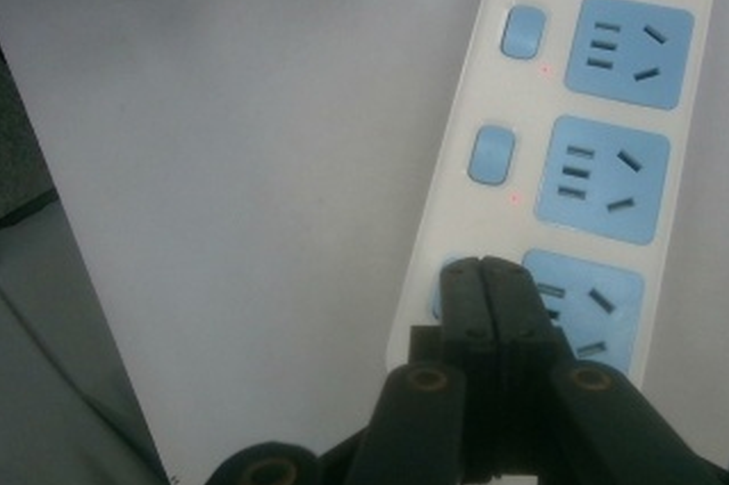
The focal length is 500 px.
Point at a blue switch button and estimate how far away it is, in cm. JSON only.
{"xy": [527, 19], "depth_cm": 15.3}
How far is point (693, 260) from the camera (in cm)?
16.5
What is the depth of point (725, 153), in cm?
17.0
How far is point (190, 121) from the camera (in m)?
0.186
